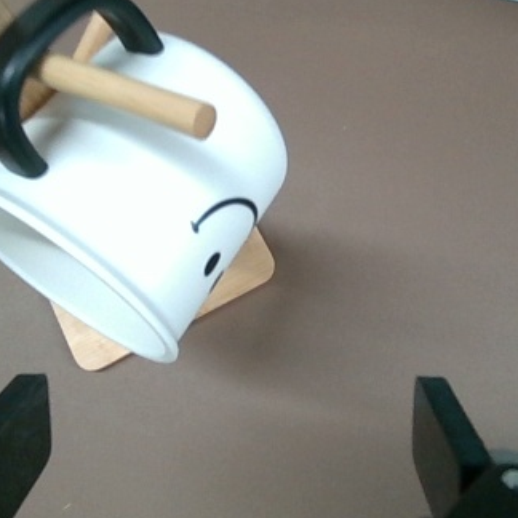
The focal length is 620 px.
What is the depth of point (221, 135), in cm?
20.5
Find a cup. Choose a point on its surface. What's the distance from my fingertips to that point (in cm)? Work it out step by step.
Where the fingertips would meet: at (231, 410), depth ~ 16.4 cm
Cup: at (143, 210), depth ~ 19.0 cm
Forward = object depth - fingertip depth = 19.0 - 16.4 = 2.6 cm
Right of the fingertips ~ -2.9 cm
Down from the fingertips ~ -5.2 cm
Total distance = sqrt(forward**2 + right**2 + down**2) = sqrt(2.6**2 + (-2.9)**2 + (-5.2)**2) = 6.5 cm
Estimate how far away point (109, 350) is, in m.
0.446
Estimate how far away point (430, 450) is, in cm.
13.3
